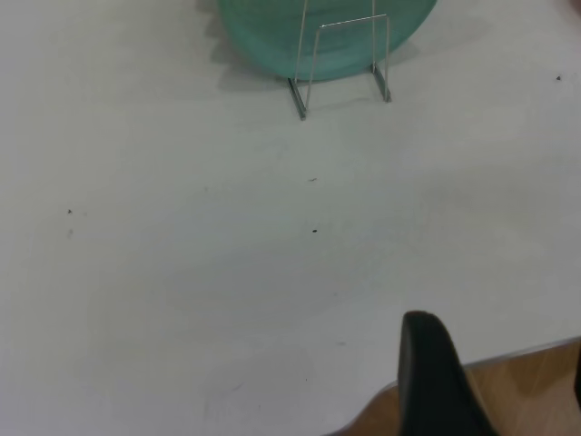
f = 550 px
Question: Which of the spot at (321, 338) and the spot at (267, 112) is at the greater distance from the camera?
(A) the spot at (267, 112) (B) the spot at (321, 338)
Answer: A

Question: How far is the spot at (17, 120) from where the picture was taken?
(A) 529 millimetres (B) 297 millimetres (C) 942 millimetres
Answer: A

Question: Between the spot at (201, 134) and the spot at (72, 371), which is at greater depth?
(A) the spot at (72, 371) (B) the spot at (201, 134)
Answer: B

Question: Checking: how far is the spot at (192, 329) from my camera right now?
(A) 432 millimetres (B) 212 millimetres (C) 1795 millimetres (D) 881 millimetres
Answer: A

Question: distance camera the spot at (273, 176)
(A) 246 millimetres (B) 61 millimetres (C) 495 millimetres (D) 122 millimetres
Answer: C

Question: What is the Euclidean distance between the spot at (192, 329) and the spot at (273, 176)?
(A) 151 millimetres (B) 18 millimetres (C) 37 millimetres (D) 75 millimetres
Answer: A

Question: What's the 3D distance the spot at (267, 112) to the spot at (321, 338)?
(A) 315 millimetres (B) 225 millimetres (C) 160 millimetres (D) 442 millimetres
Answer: B

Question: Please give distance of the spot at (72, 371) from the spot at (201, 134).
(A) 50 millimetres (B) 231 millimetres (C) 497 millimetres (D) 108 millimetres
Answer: B

